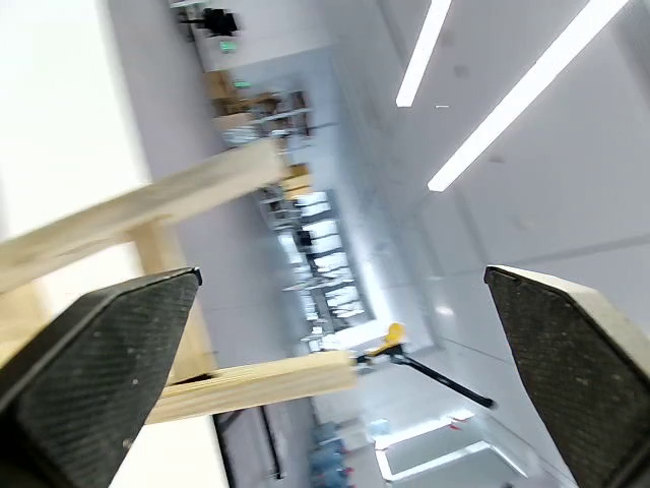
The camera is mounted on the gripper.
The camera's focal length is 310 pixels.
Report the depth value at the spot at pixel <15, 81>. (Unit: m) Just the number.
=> 0.293
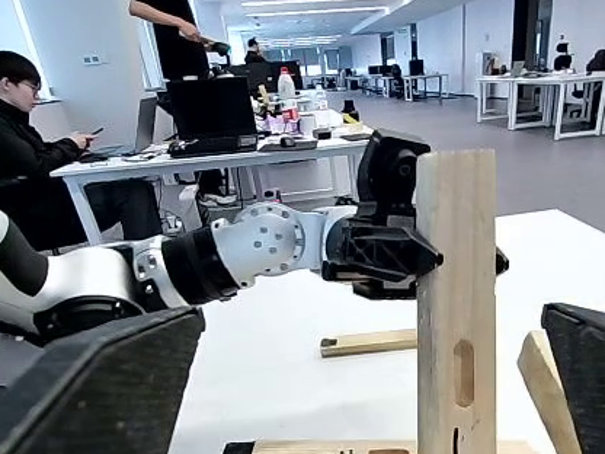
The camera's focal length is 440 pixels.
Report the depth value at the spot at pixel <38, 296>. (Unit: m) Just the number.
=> 0.333
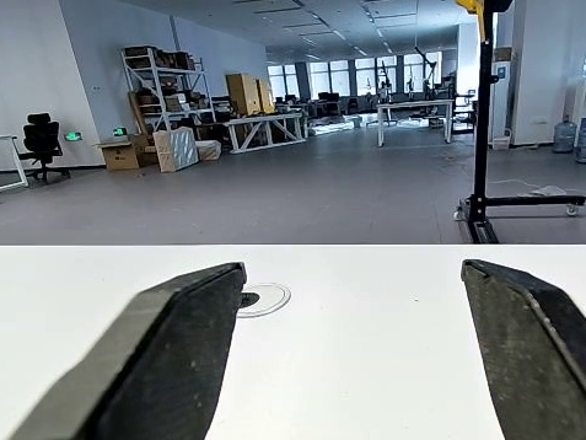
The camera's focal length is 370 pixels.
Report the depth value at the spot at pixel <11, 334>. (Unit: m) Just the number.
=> 0.329
